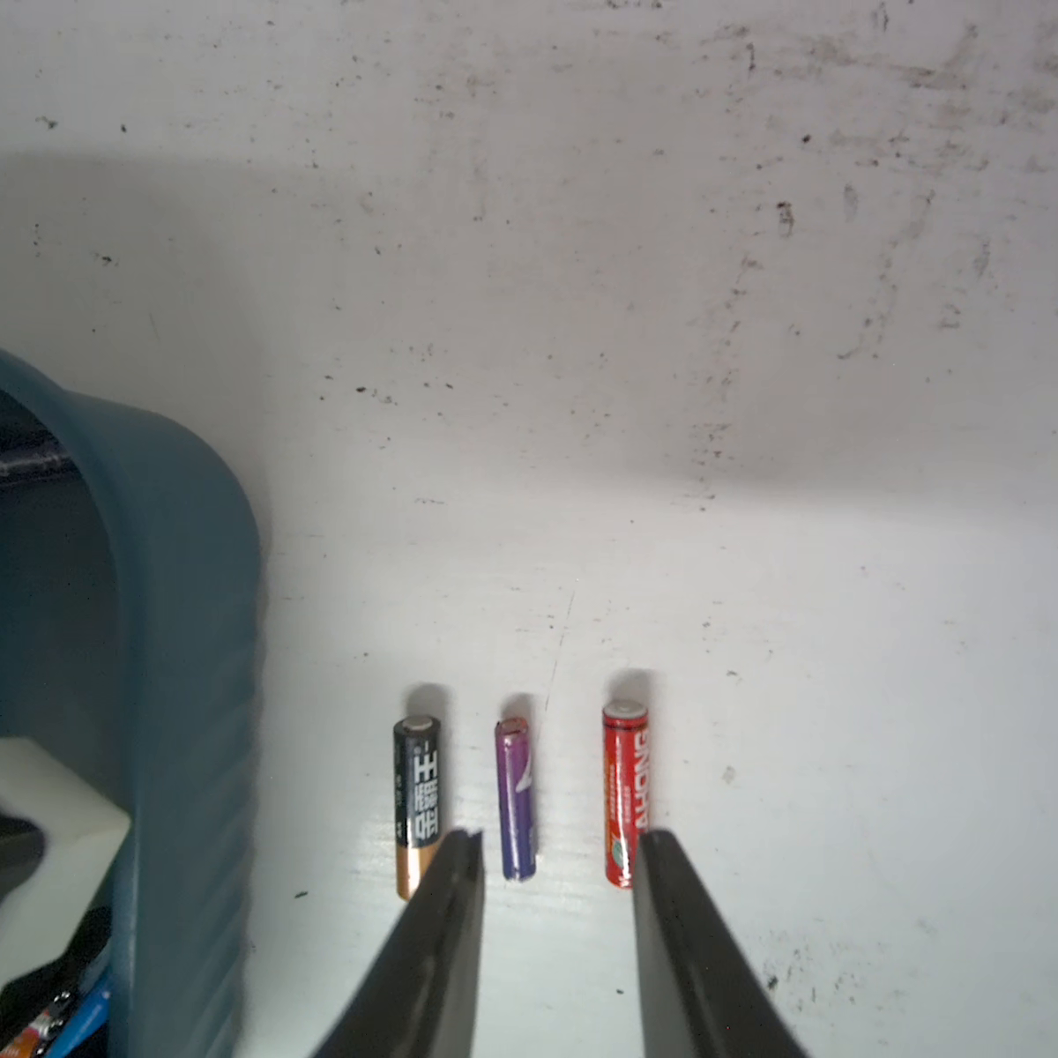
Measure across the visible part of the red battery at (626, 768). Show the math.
Real size ≈ 5.1 cm
Endpoints: (625, 701), (628, 887)
Apparent size = √((628 - 625)² + (887 - 701)²) = 186 px
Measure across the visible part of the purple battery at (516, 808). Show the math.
Real size ≈ 4.5 cm
Endpoints: (512, 718), (520, 880)
Apparent size = √((520 - 512)² + (880 - 718)²) = 162 px
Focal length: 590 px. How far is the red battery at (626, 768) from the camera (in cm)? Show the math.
Distance = focal length × real size / apparent size = 590 × 5.1 / 186 = 16.2 cm
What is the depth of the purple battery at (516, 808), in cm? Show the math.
Distance = focal length × real size / apparent size = 590 × 4.5 / 162 = 16.4 cm
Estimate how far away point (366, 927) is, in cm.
18.9
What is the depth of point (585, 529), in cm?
17.5
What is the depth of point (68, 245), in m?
0.18
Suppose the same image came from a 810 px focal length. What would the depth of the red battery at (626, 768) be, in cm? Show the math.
Distance = focal length × real size / apparent size = 810 × 5.1 / 186 = 22.2 cm
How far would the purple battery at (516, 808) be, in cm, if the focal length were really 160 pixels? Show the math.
Distance = focal length × real size / apparent size = 160 × 4.5 / 162 = 4.4 cm
